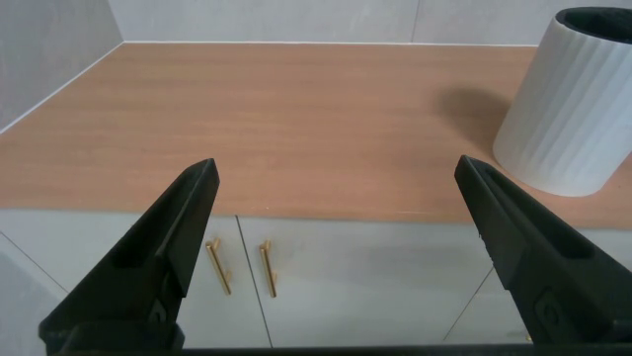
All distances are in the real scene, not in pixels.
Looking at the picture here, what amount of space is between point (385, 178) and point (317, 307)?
347mm

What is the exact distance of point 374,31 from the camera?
851 mm

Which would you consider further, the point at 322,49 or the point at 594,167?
the point at 322,49

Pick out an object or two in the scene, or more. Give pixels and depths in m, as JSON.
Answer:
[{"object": "holder", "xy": [567, 99], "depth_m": 0.376}]

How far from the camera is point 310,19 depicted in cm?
83.6

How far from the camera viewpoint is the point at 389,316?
0.69m

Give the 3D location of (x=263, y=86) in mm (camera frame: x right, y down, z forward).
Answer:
(-109, -206, 687)

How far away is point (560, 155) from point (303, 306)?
52.0cm

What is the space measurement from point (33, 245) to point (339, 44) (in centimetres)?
80.7

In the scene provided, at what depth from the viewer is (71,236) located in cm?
50.6

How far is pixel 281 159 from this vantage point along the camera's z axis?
1.642ft

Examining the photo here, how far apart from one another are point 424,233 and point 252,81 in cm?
48.6

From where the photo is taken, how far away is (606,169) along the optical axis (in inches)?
16.37

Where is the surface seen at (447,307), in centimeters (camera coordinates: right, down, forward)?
(27.0, 25.1, 64.1)

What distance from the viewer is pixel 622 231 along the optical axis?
1.503 ft

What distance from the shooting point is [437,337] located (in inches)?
30.17

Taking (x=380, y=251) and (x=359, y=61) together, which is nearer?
(x=380, y=251)

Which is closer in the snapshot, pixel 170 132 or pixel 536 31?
pixel 170 132
